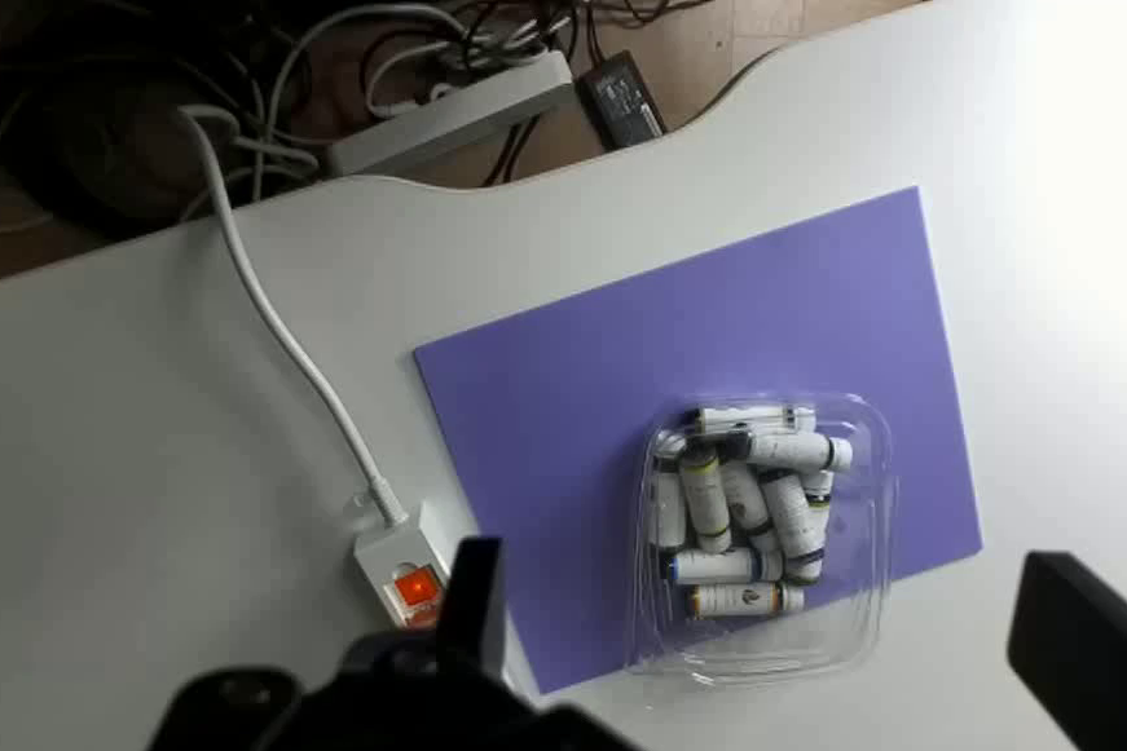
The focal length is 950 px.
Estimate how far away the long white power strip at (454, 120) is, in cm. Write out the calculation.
True size ≈ 30.7 cm
Edge pixels: (331, 172), (570, 71)
Size in the image = sqrt((570 - 331)^2 + (172 - 71)^2) = 259 px
Distance from the camera = focal length * true size / size in the image = 950 * 30.7 / 259 = 112.6 cm
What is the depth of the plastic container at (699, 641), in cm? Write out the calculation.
True size ≈ 18.1 cm
Edge pixels: (633, 539), (890, 539)
Size in the image = 890 - 633 = 257 px
Distance from the camera = focal length * true size / size in the image = 950 * 18.1 / 257 = 66.9 cm
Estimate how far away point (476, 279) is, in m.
0.57
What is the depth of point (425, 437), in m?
0.59
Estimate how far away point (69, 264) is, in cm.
54.0
